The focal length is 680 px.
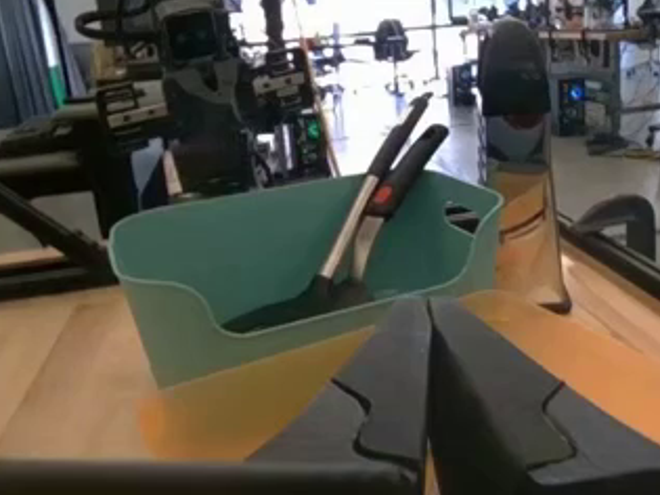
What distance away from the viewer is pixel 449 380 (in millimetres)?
82

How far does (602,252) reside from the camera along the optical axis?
26.17 inches

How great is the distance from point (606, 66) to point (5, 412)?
447.9 centimetres

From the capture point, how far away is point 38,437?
48.5 centimetres

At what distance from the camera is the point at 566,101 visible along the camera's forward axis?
14.591 ft

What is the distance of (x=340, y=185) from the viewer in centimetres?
61.2

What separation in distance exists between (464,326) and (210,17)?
1.815 ft

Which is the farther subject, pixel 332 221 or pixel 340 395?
pixel 332 221

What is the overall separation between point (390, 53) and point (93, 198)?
12.815 ft

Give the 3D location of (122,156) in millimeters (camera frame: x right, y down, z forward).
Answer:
(-349, -156, 1160)

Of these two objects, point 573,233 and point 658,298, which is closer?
point 658,298

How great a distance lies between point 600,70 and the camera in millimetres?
4266

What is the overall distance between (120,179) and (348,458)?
1.192 meters

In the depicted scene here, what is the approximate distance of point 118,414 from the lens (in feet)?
1.649

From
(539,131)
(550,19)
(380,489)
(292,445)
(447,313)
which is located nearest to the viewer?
(380,489)

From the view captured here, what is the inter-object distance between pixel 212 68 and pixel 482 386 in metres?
0.532

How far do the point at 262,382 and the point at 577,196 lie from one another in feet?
10.899

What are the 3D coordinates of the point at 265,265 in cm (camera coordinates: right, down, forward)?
(-5.6, 1.5, 59.7)

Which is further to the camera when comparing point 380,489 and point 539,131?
point 539,131

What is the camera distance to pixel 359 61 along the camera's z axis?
484.7cm

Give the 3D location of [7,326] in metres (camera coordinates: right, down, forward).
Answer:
(-0.312, 0.075, 0.679)

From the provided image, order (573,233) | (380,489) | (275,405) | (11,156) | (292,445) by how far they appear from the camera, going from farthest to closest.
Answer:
1. (11,156)
2. (573,233)
3. (275,405)
4. (292,445)
5. (380,489)

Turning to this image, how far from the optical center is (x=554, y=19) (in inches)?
187.78
